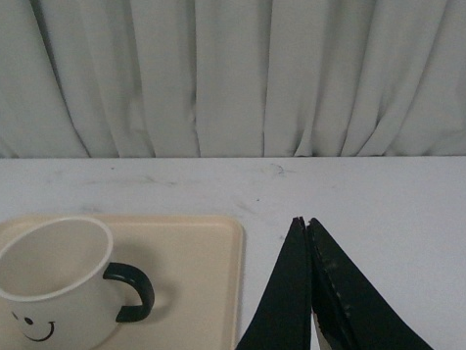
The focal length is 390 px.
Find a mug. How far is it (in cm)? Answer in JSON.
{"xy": [54, 307], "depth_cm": 29.1}
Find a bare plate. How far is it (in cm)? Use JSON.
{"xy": [189, 255], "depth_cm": 44.1}
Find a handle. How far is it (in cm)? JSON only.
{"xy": [123, 273], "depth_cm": 32.2}
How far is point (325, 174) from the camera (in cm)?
58.4
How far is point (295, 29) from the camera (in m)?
0.48
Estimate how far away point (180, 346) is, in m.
0.34
